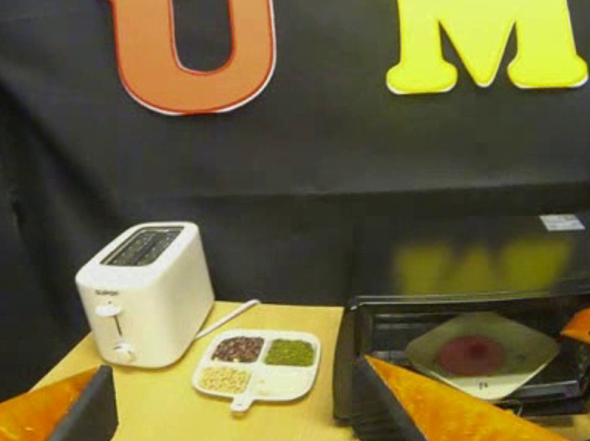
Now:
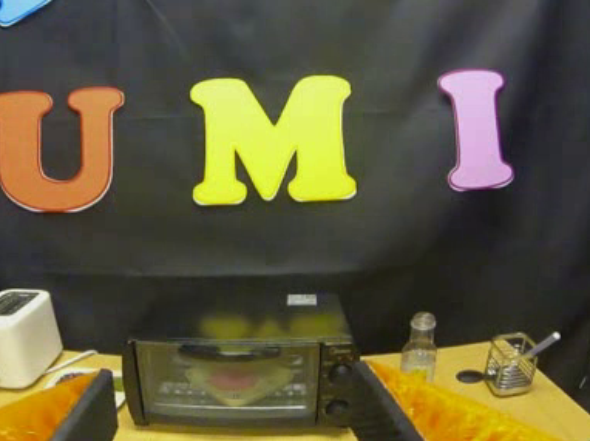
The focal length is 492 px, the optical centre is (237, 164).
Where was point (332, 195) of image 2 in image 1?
[561, 80]
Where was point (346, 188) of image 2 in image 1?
[577, 73]
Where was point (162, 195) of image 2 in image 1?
[346, 82]
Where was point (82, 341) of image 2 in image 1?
[242, 288]
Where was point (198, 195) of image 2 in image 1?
[393, 80]
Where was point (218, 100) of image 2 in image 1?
out of view
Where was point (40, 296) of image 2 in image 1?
[186, 231]
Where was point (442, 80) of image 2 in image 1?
out of view
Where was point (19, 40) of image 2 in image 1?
out of view
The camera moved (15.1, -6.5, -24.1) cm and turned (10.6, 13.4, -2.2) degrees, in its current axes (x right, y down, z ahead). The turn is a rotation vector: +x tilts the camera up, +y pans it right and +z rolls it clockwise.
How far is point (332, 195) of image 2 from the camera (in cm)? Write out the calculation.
Same point in image 1: (561, 80)
Lens distortion: too large to triangulate
Estimated depth ~ 100.4 cm
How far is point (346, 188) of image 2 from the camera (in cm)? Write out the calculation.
Same point in image 1: (577, 73)
Lens distortion: too large to triangulate
Estimated depth ~ 100.3 cm
